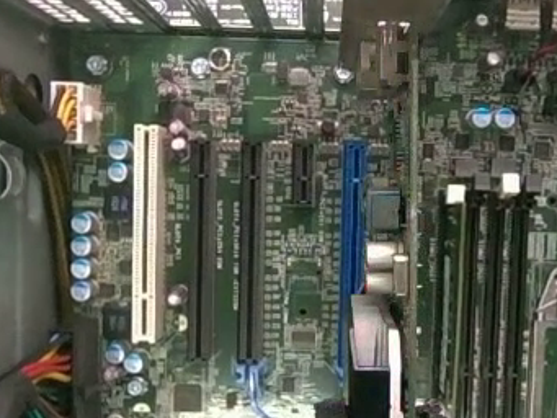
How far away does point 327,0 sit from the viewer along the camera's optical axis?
21.7 centimetres

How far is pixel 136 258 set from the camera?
25.9 centimetres

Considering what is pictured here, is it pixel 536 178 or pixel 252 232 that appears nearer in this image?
pixel 536 178

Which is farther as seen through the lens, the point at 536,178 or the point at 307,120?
the point at 307,120

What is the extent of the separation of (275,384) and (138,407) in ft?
0.190

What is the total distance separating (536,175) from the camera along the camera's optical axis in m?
0.239

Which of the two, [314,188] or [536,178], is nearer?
[536,178]

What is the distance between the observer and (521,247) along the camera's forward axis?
0.833 feet

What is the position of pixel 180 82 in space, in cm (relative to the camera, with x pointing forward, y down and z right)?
(26.8, -5.1, -3.9)

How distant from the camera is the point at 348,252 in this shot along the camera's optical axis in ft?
0.856

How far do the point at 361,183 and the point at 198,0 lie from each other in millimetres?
92

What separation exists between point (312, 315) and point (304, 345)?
13mm

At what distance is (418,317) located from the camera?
0.859 feet

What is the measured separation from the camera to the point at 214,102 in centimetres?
26.7

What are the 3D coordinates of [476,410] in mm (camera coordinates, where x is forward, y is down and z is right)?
(261, 85, 83)

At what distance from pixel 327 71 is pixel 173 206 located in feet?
0.274

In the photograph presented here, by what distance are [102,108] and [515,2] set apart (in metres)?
0.169

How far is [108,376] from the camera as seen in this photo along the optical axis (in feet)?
0.860

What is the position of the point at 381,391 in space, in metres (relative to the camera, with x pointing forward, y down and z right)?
(0.122, 0.035, 0.020)

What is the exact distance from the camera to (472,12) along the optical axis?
0.826 ft

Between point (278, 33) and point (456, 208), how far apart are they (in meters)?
0.099
